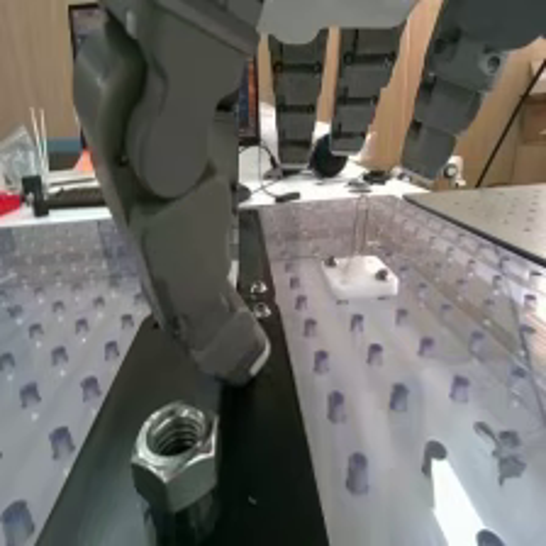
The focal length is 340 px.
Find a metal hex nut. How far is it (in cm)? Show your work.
Pixel: (174, 464)
Endpoints: (132, 458), (215, 458)
Apparent size = 215 - 132 = 83 px
Physical size ~ 1.8 cm
Distance from the camera = focal length * physical size / apparent size = 340 * 1.8 / 83 = 7.4 cm
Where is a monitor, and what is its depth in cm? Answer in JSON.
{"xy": [84, 20], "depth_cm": 93.7}
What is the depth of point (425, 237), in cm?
27.5
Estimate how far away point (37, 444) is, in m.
0.114
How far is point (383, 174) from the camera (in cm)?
90.8
